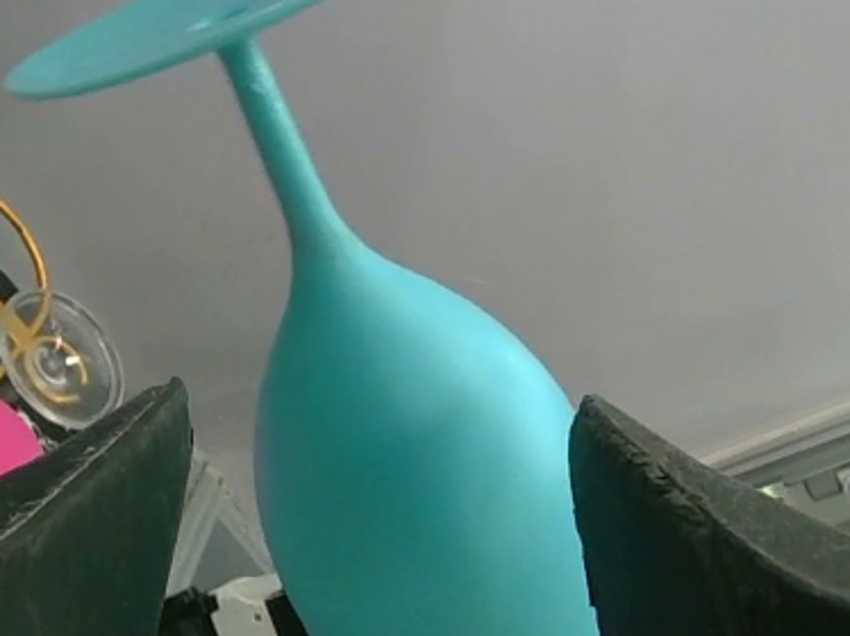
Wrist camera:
- Looking at this photo, what's the depth of the stem seen at (317,228), in centimeters?
- 16.9 centimeters
- Lateral shift needed to align the end effector with the stem seen at (317,228), in centimeters?
- Left 1.1 centimeters
